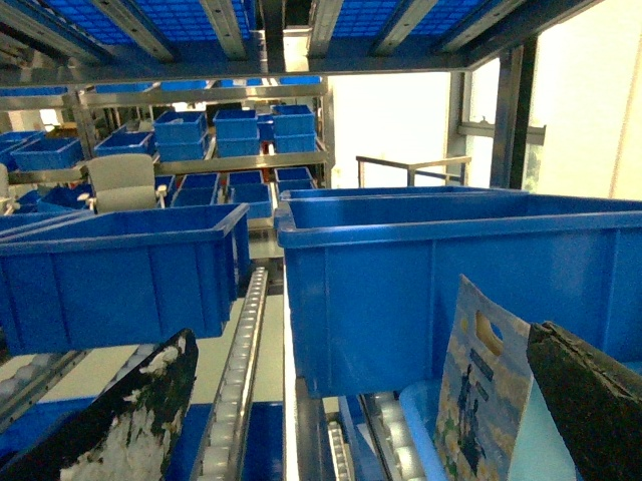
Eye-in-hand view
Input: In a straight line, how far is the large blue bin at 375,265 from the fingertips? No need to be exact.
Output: about 0.27 m
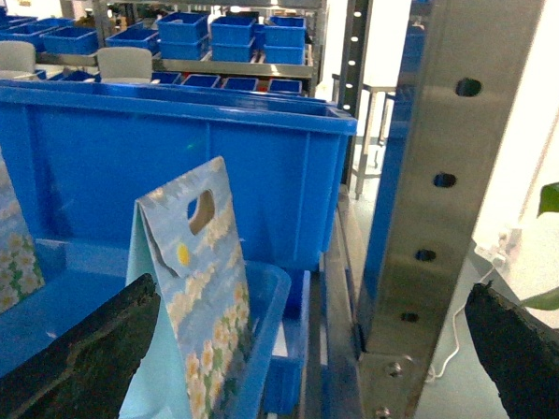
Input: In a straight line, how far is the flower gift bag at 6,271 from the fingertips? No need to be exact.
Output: about 0.35 m
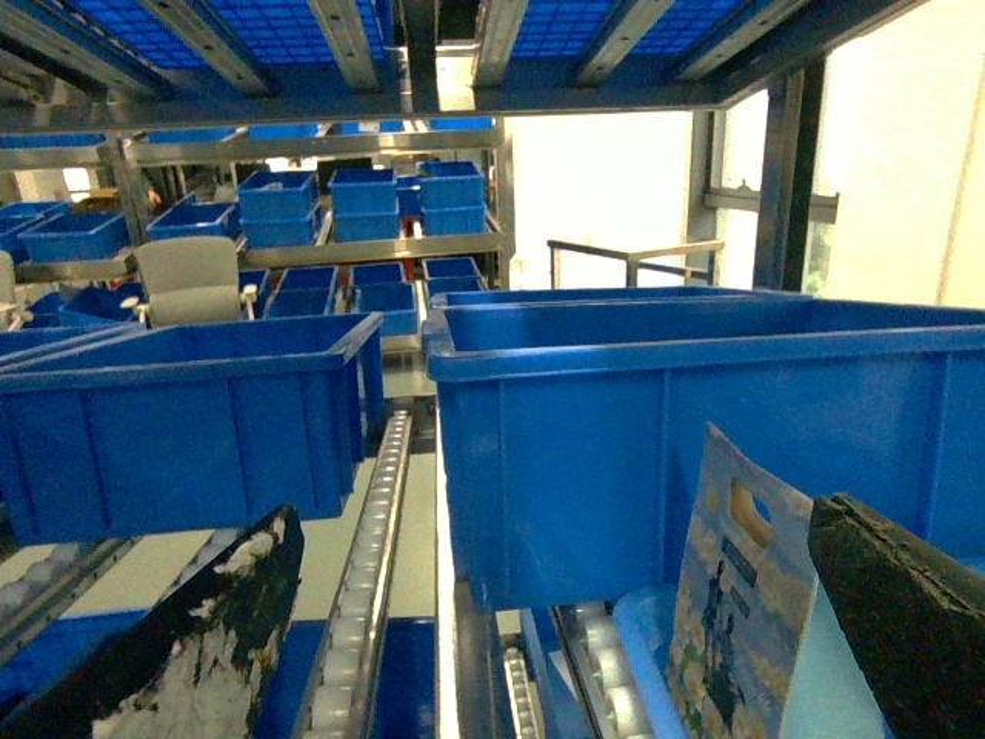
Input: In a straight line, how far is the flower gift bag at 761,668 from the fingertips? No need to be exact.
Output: about 0.19 m
